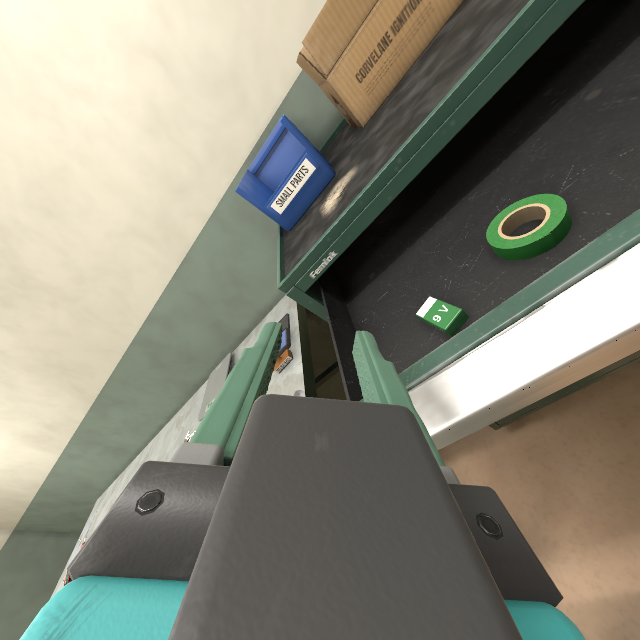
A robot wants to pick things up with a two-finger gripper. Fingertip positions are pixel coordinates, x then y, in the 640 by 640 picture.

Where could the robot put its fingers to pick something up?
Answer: [[481, 253], [585, 204]]

